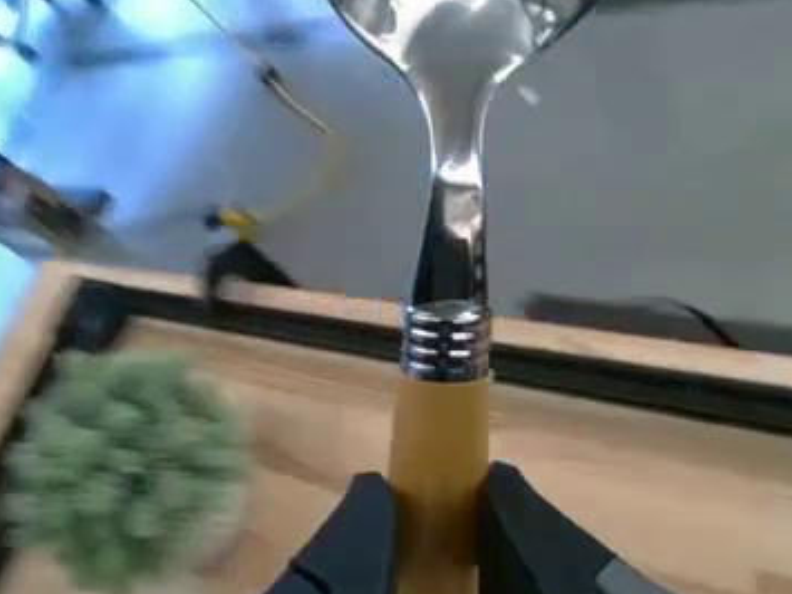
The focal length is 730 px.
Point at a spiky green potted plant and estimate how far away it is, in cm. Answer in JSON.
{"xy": [126, 465], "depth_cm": 41.1}
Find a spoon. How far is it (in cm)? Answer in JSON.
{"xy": [458, 27], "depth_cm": 9.8}
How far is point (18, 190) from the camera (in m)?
2.227
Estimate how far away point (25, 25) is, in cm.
306.7
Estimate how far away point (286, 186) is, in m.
1.980
